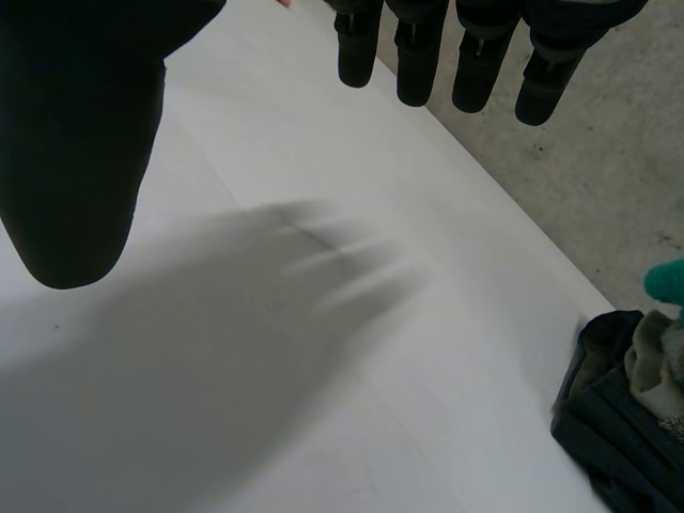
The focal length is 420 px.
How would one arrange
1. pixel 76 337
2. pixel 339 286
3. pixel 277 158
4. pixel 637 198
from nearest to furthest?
pixel 76 337 < pixel 339 286 < pixel 277 158 < pixel 637 198

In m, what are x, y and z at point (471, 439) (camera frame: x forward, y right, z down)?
(0.205, 0.065, 0.091)

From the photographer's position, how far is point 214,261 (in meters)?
0.18

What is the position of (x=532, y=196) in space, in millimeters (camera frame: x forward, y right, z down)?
(638, 296, -87)

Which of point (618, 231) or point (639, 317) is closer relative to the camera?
point (639, 317)

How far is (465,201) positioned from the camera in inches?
18.42

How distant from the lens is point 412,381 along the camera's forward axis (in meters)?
0.21

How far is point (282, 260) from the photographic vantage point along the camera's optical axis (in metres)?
0.21

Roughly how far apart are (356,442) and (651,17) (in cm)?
64.7

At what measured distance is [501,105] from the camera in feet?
2.10

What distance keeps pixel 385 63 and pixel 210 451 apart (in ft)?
2.38

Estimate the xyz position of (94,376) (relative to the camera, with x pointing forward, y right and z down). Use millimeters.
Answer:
(120, -70, 35)

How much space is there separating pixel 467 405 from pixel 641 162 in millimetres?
515

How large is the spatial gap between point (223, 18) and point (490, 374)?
0.36 meters

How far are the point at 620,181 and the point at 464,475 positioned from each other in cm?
54.6

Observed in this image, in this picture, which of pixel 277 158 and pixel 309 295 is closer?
pixel 309 295

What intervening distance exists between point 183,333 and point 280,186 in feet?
0.41

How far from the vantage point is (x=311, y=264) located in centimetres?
21.8

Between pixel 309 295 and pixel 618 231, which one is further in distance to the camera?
pixel 618 231

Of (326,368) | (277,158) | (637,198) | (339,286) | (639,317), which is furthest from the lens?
(637,198)

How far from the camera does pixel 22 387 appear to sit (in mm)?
108

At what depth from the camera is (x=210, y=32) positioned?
13.16 inches

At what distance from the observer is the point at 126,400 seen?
0.396 ft
